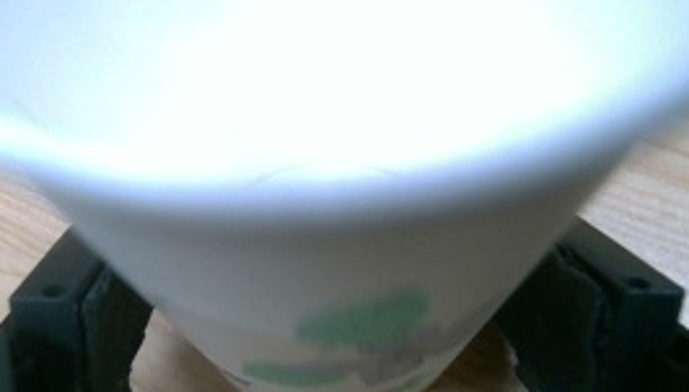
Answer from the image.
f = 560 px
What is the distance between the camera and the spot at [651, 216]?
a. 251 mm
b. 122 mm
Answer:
b. 122 mm
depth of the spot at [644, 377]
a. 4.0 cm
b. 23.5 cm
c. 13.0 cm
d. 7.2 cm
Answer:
d. 7.2 cm
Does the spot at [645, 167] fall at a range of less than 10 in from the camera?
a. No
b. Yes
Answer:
b. Yes
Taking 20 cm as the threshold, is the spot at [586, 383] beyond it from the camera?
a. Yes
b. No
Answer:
b. No
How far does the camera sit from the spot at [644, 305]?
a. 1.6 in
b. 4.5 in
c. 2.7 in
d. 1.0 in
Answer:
c. 2.7 in
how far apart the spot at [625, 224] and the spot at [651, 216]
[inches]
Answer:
0.2 in
